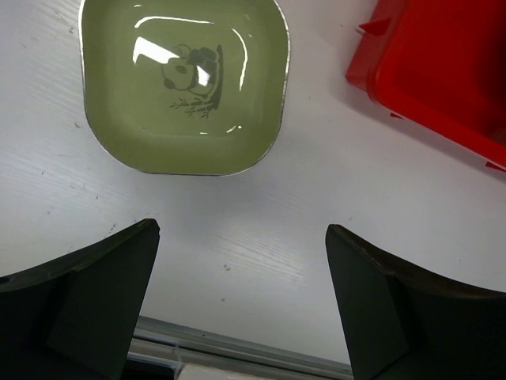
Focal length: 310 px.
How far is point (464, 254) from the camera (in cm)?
39.5
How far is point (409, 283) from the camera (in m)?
0.074
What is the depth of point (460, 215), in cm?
37.0
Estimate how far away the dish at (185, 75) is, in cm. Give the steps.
Real span ≈ 14.8 cm
Edges: (84, 87), (285, 87)
Span in pixels = 285 − 84 = 201 px
Distance = focal length × real span / span in pixels = 310 × 14.8 / 201 = 22.8 cm
